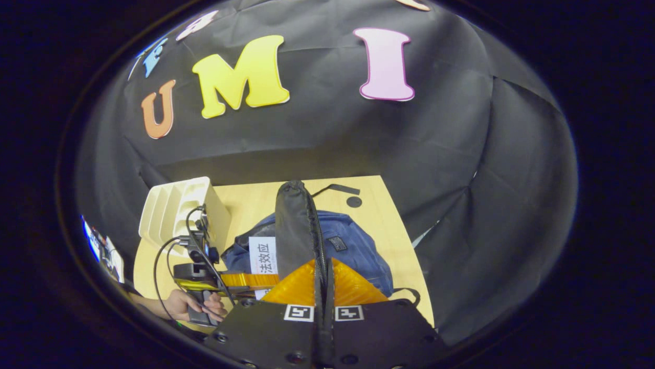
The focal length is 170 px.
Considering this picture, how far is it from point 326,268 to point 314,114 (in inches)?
20.30

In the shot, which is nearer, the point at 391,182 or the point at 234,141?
the point at 234,141

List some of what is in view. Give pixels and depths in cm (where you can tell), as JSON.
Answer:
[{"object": "white bookshelf", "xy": [176, 210]}, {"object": "wooden table", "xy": [378, 216], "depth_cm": 54.8}, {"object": "book", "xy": [263, 254]}, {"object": "strap", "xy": [334, 187], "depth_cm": 67.5}, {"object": "schoolbag", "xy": [352, 252], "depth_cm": 38.9}]

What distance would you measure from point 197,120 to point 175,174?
0.393 metres

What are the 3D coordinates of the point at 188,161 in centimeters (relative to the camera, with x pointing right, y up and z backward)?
(-65.1, 14.3, -61.3)

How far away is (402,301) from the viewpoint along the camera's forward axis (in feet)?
0.206

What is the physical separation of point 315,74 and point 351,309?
0.572 m

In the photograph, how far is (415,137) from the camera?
1.759 ft

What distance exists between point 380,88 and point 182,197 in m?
0.711

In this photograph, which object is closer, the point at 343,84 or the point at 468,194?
the point at 343,84

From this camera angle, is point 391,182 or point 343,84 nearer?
point 343,84

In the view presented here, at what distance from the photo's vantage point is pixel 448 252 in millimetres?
634

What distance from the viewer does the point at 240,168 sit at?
65.5cm

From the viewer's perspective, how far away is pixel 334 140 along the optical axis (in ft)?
1.894

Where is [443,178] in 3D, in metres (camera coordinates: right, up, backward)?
(0.485, 0.039, -0.611)

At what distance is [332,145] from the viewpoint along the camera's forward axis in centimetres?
59.4

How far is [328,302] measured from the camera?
0.237ft

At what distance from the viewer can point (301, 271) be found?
0.357 ft
